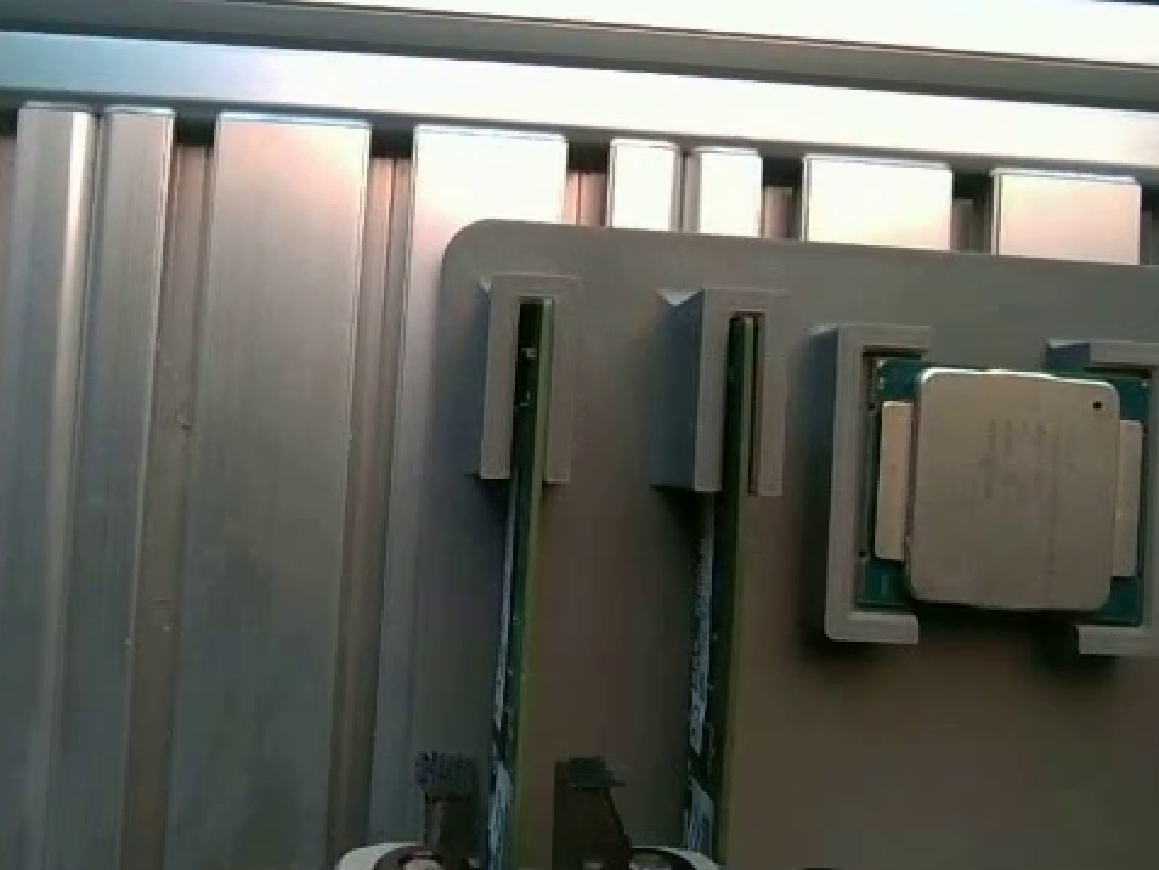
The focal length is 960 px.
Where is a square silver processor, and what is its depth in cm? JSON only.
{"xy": [1011, 523], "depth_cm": 17.1}
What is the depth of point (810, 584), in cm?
18.3
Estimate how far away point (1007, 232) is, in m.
0.20
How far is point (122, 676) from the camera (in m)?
0.19
